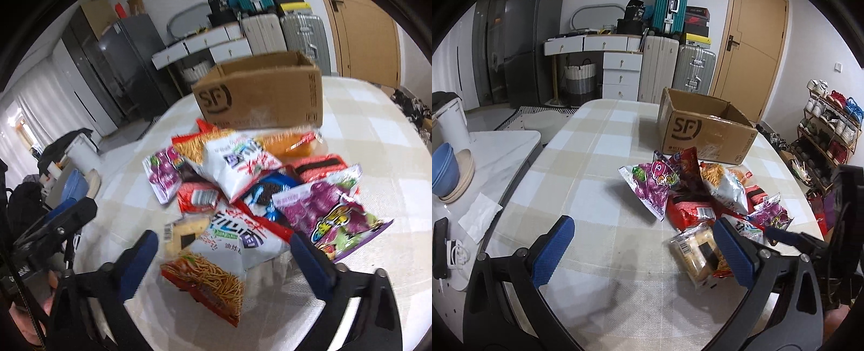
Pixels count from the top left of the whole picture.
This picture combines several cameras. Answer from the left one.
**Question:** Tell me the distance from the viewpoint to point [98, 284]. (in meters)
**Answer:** 0.050 m.

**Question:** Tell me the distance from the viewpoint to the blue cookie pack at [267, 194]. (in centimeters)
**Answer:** 15.8 cm.

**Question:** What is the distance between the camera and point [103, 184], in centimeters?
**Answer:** 57.3 cm.

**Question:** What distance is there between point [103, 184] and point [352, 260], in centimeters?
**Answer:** 79.1 cm.

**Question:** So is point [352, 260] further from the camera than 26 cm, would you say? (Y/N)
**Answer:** N.

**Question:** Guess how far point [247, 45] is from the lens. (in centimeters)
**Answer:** 100.8 cm.

